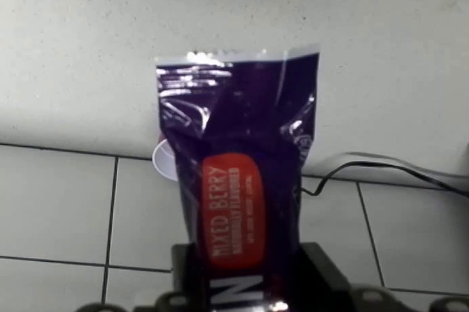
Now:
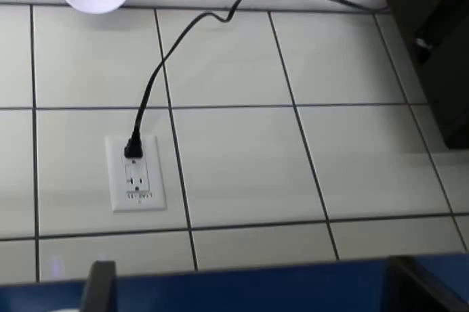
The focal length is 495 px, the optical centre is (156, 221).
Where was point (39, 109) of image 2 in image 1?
[112, 267]
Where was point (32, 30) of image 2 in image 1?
[115, 181]
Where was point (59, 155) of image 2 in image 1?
out of view
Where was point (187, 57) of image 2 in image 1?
hidden
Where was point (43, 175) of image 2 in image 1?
out of view
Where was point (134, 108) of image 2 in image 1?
hidden
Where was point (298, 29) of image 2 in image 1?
[388, 202]
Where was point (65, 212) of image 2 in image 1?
out of view
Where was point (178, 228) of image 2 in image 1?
out of view
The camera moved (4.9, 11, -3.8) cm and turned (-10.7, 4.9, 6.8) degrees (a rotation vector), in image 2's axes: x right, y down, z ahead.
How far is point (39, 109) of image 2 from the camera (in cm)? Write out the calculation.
Same point in image 1: (112, 267)
Lens distortion: small
With the camera's turn undone = (112, 267) rotated by (10.7, -4.9, -6.8) degrees = (69, 182)
Parallax in y = 182 - 109 = 73 px
Pixels from centre = 182 - 221 = -39 px
Depth = (focal length * move down - pixels from centre * move ahead) / parallax = (495 * 11 - (-39) * (-3.8)) / 73 = (5445 - 148.2) / 73 = 5296.8 / 73 = 72.6 cm
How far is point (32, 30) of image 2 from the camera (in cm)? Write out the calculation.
Same point in image 1: (115, 181)
Lens distortion: small
With the camera's turn undone = (115, 181) rotated by (10.7, -4.9, -6.8) degrees = (60, 93)
Parallax in y = 93 - 30 = 63 px
Pixels from centre = 93 - 221 = -128 px
Depth = (focal length * move down - pixels from centre * move ahead) / parallax = (495 * 11 - (-128) * (-3.8)) / 63 = (5445 - 486.4) / 63 = 4958.6 / 63 = 78.7 cm
